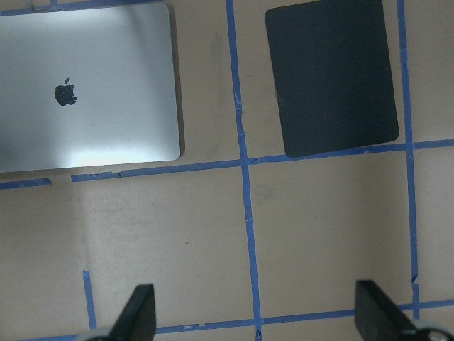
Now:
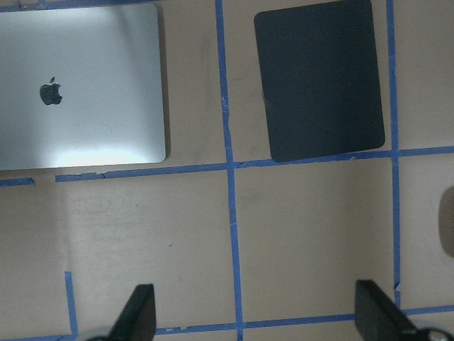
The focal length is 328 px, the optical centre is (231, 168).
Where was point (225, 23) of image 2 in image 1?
[237, 21]
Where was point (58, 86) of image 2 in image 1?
[72, 86]
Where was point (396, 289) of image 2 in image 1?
[414, 282]
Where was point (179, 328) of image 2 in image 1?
[197, 325]
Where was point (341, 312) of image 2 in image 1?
hidden
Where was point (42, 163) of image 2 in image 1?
[58, 163]
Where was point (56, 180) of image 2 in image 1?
[72, 180]
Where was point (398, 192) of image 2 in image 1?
[413, 184]
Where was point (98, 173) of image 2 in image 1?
[113, 172]
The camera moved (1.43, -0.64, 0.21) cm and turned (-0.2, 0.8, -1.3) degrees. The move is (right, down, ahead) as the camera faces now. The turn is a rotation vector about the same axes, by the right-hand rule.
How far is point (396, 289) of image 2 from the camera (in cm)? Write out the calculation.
Match in image 1: (414, 282)
Lens distortion: small
Corrected for the turn = (414, 282) rotated by (0.2, -0.8, 1.3) degrees = (405, 284)
Parallax in x = 405 - 396 = 9 px, too small to triangulate
Depth by eye ≈ 49.1 cm
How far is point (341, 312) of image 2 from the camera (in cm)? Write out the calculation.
Match in image 1: hidden, so can't triangulate
Depth by eye ≈ 49.2 cm
